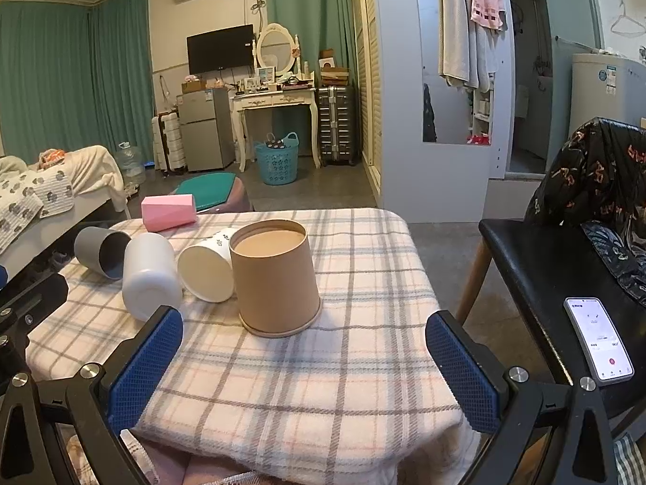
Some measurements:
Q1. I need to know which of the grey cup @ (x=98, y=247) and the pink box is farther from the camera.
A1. The pink box.

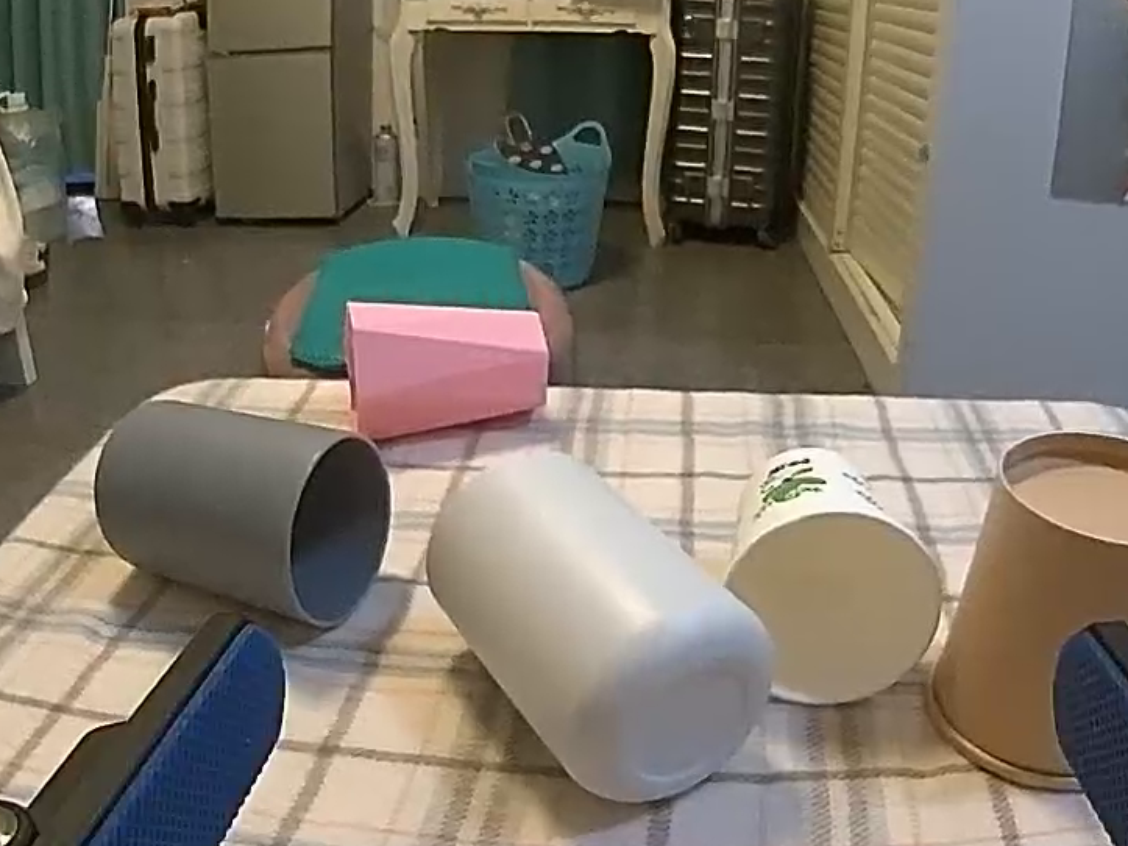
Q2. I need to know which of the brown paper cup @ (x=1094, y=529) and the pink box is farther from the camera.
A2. The pink box.

